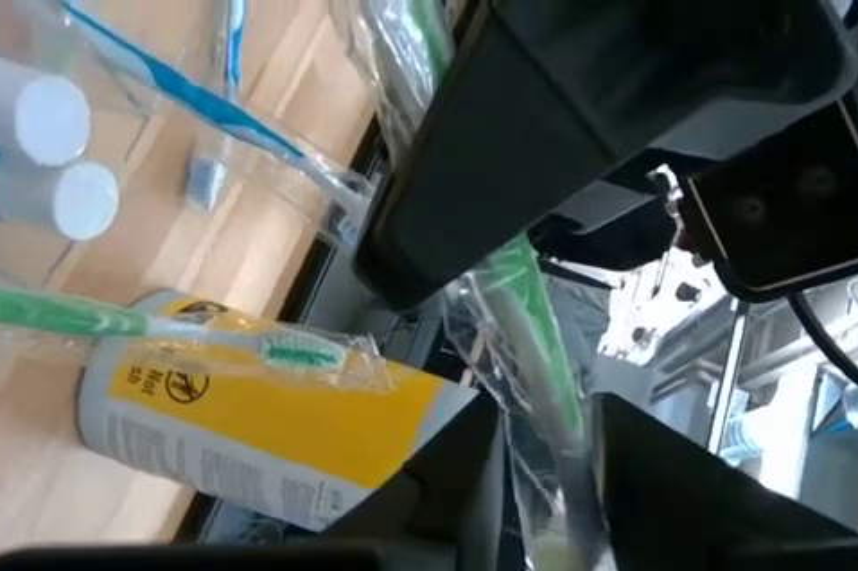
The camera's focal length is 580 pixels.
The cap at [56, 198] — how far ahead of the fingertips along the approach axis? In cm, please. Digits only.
5.7
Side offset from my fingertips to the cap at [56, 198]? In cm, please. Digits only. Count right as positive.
-12.7
